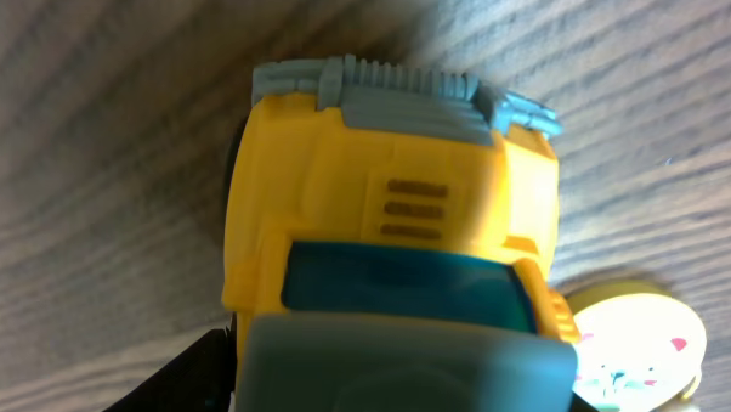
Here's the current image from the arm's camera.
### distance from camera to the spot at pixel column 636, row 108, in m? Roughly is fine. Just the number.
0.10

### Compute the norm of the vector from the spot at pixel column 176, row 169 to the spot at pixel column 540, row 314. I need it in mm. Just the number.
91

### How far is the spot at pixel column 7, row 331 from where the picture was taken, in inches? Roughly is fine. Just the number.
5

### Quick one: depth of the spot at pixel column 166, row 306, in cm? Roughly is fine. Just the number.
12

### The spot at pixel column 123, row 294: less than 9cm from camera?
no

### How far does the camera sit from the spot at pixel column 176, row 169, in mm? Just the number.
102

